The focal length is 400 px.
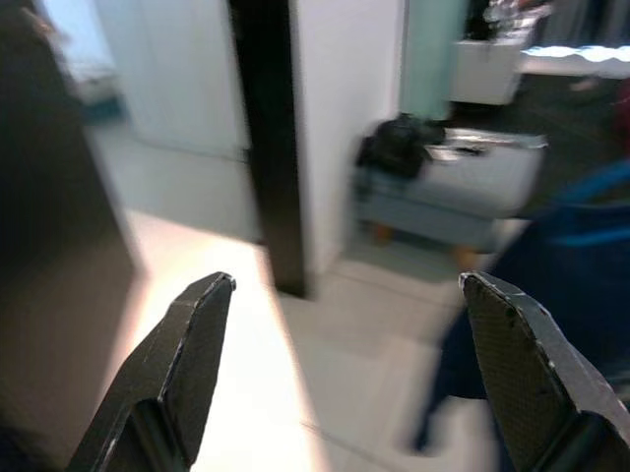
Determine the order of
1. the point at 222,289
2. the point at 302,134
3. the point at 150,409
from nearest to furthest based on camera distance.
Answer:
1. the point at 150,409
2. the point at 222,289
3. the point at 302,134

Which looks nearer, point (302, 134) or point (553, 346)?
point (553, 346)

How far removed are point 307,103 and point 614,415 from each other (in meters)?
1.007

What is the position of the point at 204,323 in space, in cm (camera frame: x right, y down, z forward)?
(-2.5, 1.9, 8.5)

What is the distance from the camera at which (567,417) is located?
0.066 metres

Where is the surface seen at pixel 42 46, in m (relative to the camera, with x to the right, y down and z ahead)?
(-0.612, -0.413, 0.868)

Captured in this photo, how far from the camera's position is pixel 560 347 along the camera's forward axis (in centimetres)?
7.6

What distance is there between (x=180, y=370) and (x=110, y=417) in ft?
0.044

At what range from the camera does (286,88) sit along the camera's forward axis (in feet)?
3.096

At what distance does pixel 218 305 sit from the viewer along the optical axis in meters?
0.095

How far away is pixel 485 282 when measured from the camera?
98 millimetres

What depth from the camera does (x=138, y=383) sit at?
0.069 meters

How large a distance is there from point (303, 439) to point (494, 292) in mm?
939

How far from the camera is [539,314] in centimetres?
8.3

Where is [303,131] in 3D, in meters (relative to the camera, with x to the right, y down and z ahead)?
(-0.043, -0.262, 1.011)

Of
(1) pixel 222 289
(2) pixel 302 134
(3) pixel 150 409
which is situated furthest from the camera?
(2) pixel 302 134

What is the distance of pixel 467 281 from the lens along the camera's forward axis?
110mm

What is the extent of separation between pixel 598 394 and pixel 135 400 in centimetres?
7.7

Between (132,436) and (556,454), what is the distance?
72 mm

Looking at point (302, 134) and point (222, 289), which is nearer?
point (222, 289)

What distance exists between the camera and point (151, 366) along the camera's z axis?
0.238 feet

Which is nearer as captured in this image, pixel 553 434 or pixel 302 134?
pixel 553 434
